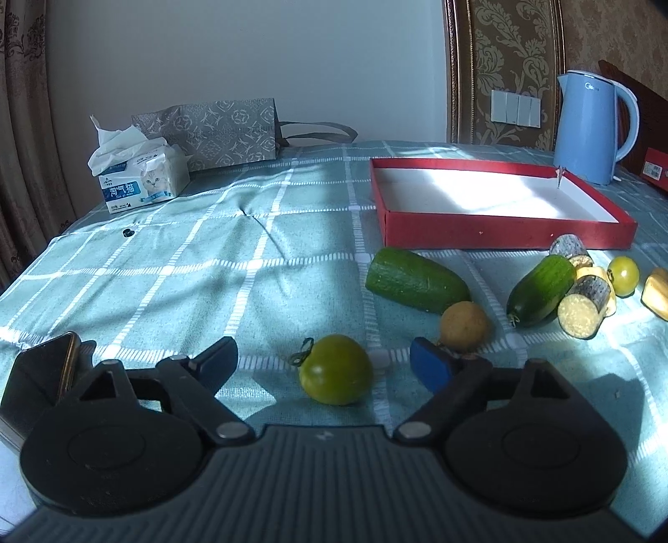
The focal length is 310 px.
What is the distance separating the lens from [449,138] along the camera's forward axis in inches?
28.11

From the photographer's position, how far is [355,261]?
251 millimetres

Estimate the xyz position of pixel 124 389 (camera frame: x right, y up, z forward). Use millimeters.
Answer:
(-57, -35, 69)

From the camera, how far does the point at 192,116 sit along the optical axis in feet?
1.609

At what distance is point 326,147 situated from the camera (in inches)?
24.54

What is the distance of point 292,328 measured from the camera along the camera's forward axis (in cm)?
19.6

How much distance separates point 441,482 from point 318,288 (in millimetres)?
184

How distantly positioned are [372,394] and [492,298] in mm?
116

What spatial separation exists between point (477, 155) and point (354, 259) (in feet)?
1.530

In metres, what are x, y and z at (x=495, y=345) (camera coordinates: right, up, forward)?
(0.103, -0.048, 0.163)

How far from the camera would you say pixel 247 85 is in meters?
0.709

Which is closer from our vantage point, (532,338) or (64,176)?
(532,338)

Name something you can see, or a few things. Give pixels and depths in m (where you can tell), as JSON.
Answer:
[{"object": "grey paper bag", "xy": [217, 131], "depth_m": 0.510}, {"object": "blue kettle", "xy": [588, 127]}, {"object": "phone", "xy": [42, 376]}, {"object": "green tomato", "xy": [335, 369], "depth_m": 0.133}, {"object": "small brown fruit", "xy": [464, 326], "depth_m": 0.156}, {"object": "yellow-green tomato", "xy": [623, 273]}]

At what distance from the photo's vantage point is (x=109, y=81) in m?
0.664

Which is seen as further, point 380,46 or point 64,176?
point 64,176

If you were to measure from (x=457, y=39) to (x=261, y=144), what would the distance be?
560mm

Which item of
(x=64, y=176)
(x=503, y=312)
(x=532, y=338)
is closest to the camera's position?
(x=532, y=338)

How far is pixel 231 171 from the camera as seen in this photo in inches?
20.80
